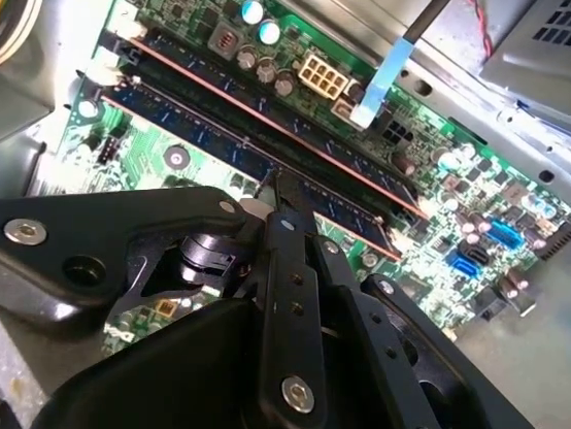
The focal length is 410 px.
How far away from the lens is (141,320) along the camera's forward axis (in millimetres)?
239

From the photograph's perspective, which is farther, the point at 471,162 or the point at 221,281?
the point at 471,162

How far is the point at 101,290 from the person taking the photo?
0.066 meters

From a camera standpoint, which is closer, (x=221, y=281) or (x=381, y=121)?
(x=221, y=281)

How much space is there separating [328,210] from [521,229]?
0.376ft

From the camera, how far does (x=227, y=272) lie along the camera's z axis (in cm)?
11.1

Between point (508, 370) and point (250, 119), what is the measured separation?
0.185 m

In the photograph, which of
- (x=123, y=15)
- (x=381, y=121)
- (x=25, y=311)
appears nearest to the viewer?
(x=25, y=311)

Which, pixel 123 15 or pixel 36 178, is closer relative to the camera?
pixel 123 15

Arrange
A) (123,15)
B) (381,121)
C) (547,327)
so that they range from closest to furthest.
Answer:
(123,15) < (381,121) < (547,327)

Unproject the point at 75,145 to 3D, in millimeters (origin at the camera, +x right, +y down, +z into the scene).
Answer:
(-98, -32, 185)

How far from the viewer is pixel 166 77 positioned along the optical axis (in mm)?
164

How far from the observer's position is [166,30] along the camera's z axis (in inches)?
6.42

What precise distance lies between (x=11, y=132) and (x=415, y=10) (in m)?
0.176

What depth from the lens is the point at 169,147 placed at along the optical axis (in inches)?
7.36

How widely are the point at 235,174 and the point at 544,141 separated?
0.157 m

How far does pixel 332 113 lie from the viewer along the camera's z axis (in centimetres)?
18.0

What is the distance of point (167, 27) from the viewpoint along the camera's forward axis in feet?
0.535

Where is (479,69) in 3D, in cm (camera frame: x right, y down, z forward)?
(9.1, -6.8, 19.2)

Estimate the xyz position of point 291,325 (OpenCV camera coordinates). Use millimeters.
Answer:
(1, 21, 77)

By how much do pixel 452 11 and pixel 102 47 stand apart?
0.150 m

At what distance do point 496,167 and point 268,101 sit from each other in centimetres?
11.7

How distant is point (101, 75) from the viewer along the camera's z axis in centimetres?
15.7
